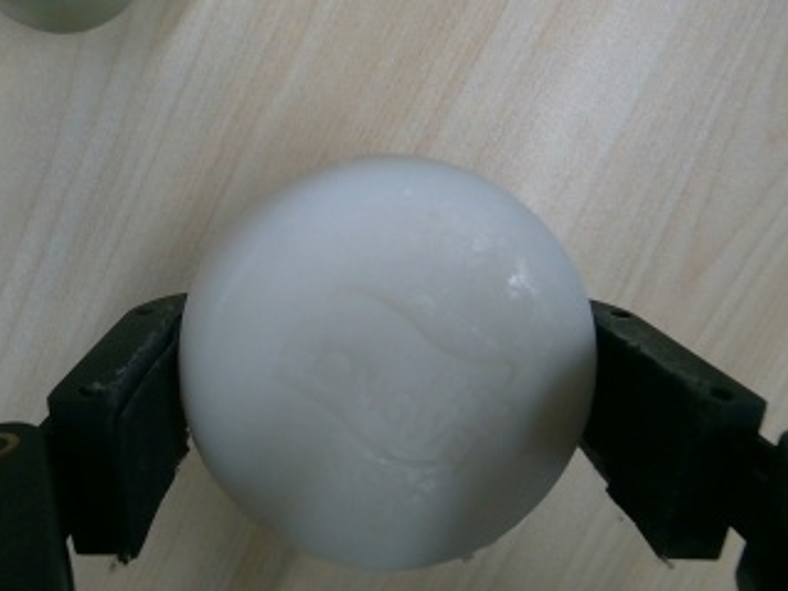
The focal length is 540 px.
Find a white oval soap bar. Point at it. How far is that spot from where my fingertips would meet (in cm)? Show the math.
Where the fingertips would meet: at (376, 326), depth ≈ 11.2 cm
White oval soap bar: at (387, 363), depth ≈ 7.4 cm
Ahead = object depth - fingertip depth = 7.4 - 11.2 = -3.8 cm
Right of the fingertips ≈ -0.2 cm
Down from the fingertips ≈ 0.3 cm
Straight-line distance = sqrt(ahead^2 + right^2 + down^2) = sqrt((-3.8)^2 + (-0.2)^2 + 0.3^2) = 3.8 cm
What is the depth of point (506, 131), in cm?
13.2
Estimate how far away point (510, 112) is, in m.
0.131
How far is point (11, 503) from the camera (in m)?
0.055
